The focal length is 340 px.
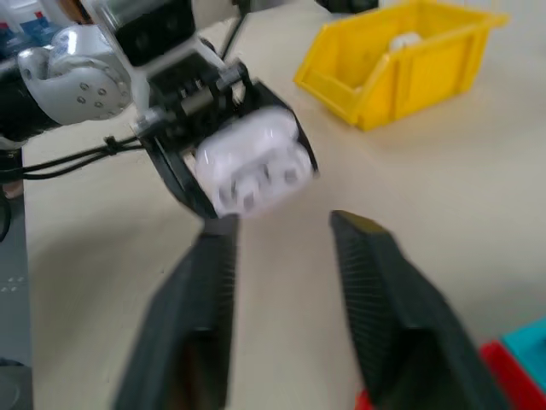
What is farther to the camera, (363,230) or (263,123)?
(263,123)

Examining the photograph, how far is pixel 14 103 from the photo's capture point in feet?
0.86

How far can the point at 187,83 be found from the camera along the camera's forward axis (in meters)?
0.19

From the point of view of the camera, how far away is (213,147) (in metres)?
0.16

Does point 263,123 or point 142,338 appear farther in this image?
point 263,123

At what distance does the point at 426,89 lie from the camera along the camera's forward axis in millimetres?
338

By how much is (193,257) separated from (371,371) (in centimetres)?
4.4

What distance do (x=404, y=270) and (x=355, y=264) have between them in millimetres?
14

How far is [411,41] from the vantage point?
384mm

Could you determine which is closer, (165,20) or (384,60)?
(165,20)

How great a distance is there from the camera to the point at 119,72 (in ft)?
0.86

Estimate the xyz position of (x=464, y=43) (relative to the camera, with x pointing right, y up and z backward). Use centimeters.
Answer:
(18.7, 15.4, -31.8)

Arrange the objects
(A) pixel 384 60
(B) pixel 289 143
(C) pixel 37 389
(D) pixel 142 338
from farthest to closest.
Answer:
(A) pixel 384 60 > (C) pixel 37 389 > (B) pixel 289 143 > (D) pixel 142 338

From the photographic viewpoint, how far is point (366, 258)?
74mm

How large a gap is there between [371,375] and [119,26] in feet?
0.59

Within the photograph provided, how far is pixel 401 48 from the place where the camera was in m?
0.30

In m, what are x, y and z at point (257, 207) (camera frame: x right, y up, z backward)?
(-0.005, -0.001, -0.167)

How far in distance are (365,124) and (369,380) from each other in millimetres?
303

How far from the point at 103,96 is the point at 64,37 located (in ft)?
0.17

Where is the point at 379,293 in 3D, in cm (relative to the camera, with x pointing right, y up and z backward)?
(2.2, -1.7, -6.7)

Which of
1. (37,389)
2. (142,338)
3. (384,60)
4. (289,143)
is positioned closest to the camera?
(142,338)

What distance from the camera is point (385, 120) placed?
0.35 meters
